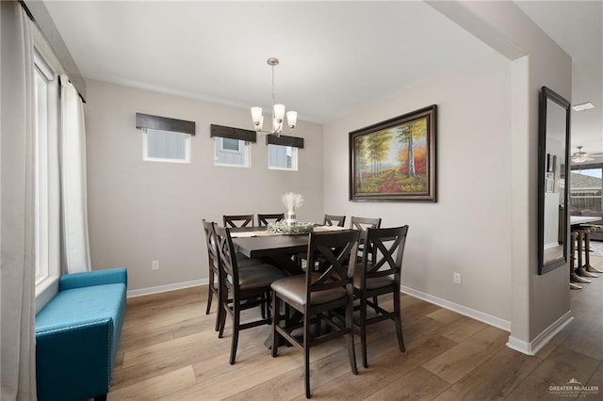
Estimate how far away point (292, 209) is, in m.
2.900
